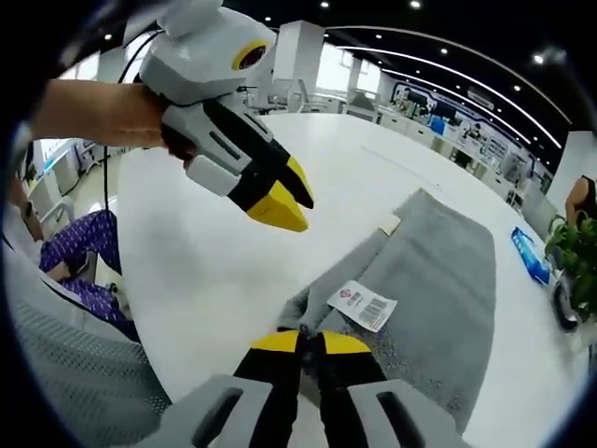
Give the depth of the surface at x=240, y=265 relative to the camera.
0.169 m
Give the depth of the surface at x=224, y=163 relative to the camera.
0.100 m
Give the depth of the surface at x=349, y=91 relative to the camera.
2.093 m
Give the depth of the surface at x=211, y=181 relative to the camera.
0.103 m
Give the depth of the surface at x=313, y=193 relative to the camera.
0.271 m
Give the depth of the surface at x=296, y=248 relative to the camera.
0.192 m
